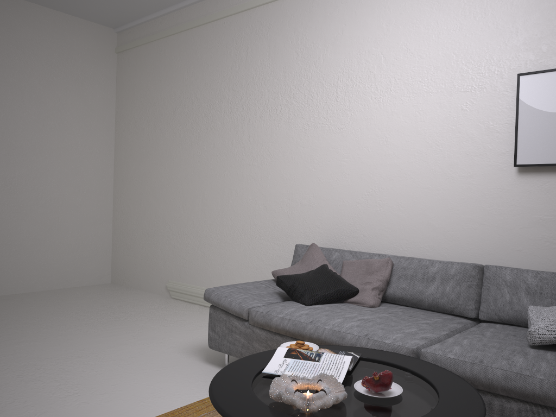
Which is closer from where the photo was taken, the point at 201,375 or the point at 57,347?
the point at 201,375

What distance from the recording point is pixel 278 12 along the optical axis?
434 centimetres

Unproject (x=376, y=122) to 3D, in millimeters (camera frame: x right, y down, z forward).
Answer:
(607, -663, 3683)

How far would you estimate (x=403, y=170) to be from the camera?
139 inches

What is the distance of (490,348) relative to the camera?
7.15 feet

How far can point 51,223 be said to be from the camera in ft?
18.2

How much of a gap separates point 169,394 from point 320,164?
2.14 m

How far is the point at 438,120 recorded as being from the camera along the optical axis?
336 centimetres

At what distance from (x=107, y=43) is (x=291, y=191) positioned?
3.50 m

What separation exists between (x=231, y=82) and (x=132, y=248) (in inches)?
96.3

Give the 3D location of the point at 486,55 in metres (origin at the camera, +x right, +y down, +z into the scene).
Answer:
(1.24, -1.01, 3.16)

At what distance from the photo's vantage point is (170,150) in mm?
5360

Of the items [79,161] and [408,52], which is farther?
[79,161]

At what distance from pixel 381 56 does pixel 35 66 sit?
397 cm

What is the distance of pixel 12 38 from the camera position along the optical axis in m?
5.17

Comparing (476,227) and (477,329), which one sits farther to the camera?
(476,227)

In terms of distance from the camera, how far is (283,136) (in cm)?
429

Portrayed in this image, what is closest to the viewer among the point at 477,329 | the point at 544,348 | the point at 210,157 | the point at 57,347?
the point at 544,348

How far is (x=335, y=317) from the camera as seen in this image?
2669mm

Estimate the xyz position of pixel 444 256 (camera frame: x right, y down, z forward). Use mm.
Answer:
(1021, 325, 3326)

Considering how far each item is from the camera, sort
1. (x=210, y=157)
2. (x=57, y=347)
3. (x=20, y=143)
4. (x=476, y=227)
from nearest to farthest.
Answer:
(x=476, y=227) → (x=57, y=347) → (x=210, y=157) → (x=20, y=143)

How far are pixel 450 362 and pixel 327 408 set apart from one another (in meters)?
0.86

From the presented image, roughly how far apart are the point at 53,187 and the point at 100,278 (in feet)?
4.16
